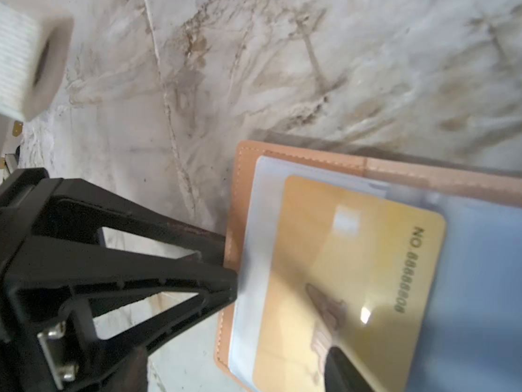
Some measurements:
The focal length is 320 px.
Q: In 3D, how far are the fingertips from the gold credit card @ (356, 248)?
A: 0.052 m
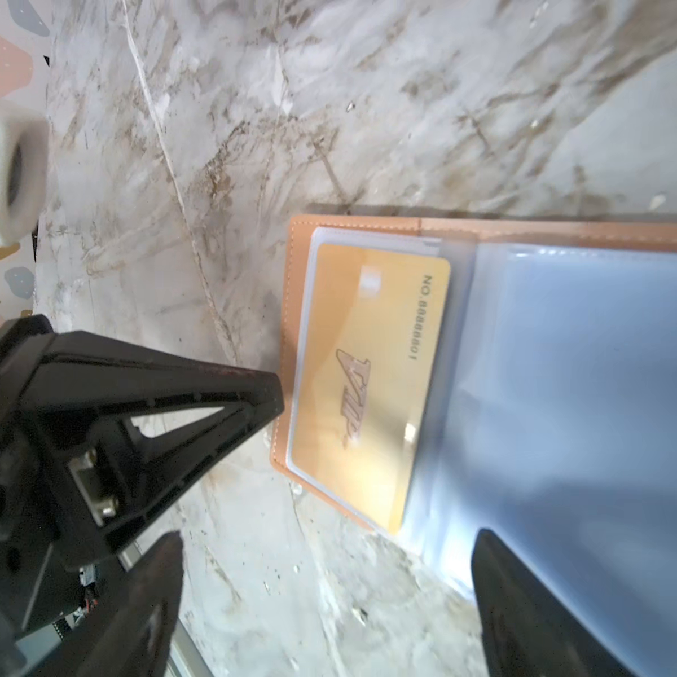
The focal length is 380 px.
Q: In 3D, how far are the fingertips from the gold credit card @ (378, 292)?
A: 0.075 m
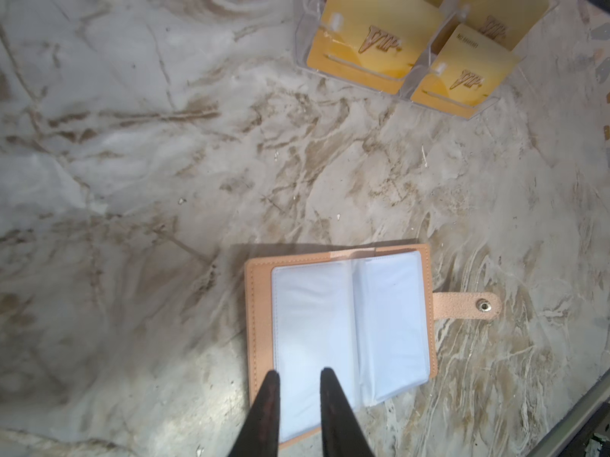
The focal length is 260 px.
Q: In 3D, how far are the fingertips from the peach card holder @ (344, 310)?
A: 0.087 m
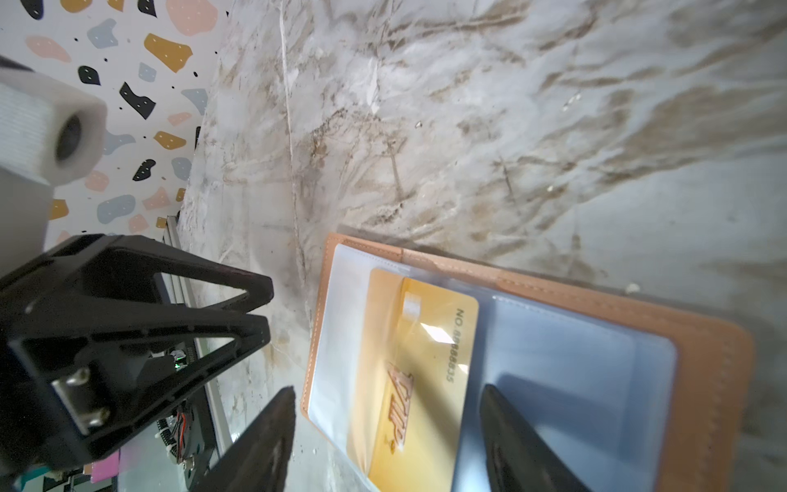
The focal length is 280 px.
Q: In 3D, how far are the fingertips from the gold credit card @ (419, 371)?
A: 0.020 m
